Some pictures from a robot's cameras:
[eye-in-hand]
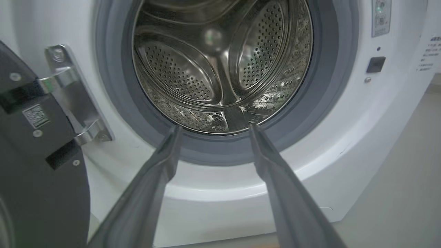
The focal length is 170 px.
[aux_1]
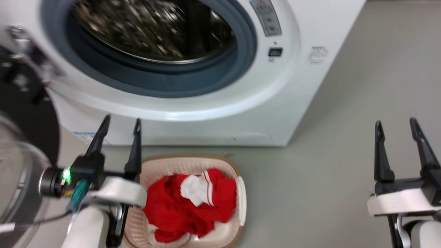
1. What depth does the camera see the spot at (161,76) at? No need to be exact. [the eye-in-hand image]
Roughly 609 millimeters.
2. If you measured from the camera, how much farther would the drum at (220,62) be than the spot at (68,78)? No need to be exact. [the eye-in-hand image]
It's 393 millimeters farther away.
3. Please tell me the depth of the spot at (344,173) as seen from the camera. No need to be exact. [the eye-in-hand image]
It's about 343 millimeters away.
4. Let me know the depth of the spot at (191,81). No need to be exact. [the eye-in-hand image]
627 millimeters, roughly.
